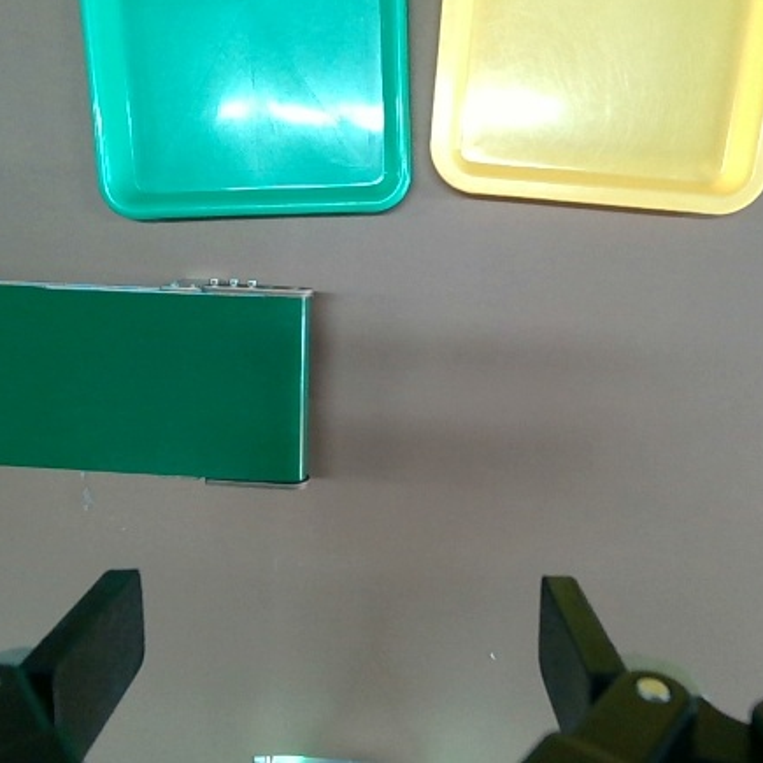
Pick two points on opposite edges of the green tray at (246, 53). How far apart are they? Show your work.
Physical size ≈ 25.0 cm
Opposite edges: (88, 71), (405, 63)
Size in the image = √((405 − 88)² + (71 − 63)²) = 317 px
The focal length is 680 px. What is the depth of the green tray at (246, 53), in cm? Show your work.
Depth = focal length × physical size / size in the image = 680 × 25.0 / 317 = 53.6 cm
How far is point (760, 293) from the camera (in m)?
0.569
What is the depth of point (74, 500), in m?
0.633
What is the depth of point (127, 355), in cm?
52.7
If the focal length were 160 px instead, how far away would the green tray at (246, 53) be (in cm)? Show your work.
Depth = focal length × physical size / size in the image = 160 × 25.0 / 317 = 12.6 cm
